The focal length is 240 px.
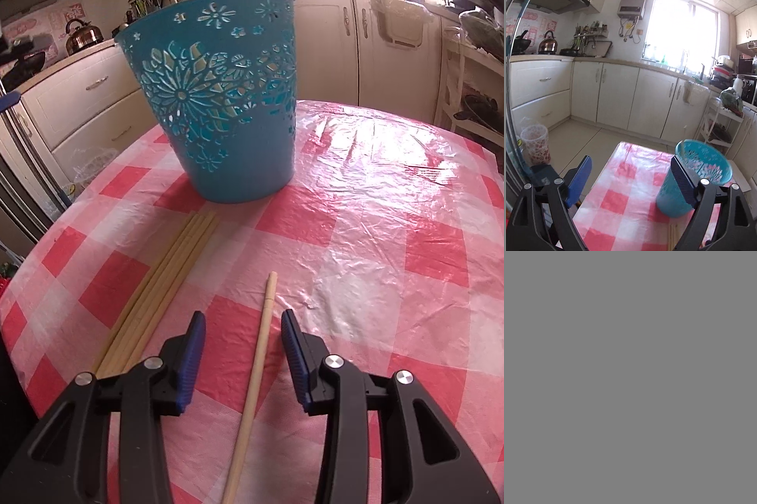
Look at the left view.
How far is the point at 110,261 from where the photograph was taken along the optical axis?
176 mm

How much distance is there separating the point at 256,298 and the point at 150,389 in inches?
3.36

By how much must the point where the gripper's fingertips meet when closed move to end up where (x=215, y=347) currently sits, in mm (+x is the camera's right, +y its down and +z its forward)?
(-17, 12, -4)

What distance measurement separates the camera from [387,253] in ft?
0.46

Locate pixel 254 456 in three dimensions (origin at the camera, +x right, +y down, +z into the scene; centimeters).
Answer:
(0.2, 9.7, 8.2)

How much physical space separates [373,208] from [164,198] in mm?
186

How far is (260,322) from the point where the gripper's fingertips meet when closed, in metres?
0.008

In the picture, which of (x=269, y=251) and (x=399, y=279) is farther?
(x=269, y=251)

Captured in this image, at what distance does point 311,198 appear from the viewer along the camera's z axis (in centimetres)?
18.2

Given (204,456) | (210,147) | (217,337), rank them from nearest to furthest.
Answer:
(204,456)
(217,337)
(210,147)

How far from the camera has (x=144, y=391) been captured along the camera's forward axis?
60 millimetres

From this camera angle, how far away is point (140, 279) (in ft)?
0.52

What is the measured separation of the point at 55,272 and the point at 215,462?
222mm

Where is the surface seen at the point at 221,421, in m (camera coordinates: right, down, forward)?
(-0.015, 0.084, 0.096)

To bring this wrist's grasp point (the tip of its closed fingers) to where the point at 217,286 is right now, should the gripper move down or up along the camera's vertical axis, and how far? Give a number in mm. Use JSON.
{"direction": "up", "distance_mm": 20}

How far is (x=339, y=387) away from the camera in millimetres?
64

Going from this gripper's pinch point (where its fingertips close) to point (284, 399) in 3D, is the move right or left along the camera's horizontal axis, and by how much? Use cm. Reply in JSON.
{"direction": "right", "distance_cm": 1.9}

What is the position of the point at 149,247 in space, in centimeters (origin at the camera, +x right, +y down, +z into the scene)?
(-8.2, -0.4, 17.8)

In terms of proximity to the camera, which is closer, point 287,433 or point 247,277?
point 287,433

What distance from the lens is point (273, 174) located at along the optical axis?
0.18 m

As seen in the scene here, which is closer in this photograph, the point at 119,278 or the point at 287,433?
the point at 287,433

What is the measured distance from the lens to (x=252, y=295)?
140 mm

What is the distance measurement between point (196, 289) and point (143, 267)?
0.05 metres

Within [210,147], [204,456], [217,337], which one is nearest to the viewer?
[204,456]

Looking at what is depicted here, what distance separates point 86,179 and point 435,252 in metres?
0.98

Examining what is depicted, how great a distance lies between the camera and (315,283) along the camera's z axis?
138 mm

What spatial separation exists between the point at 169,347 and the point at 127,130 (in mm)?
1339
